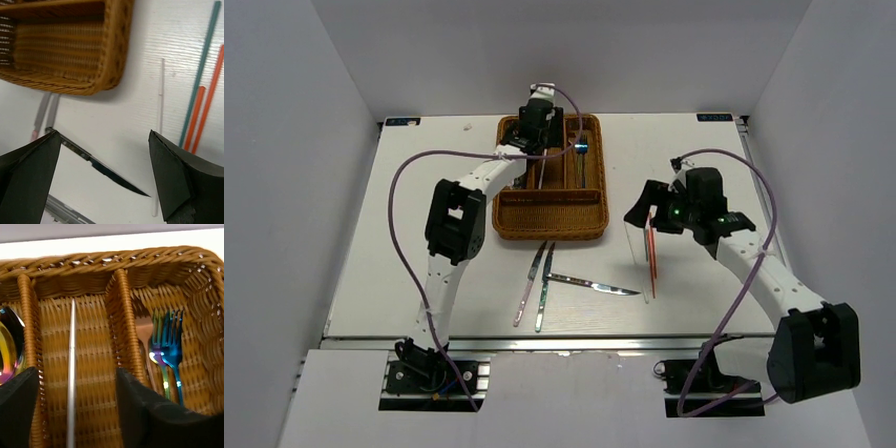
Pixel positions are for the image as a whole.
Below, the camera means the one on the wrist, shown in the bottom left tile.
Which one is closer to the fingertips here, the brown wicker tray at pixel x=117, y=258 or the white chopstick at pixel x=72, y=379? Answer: The white chopstick
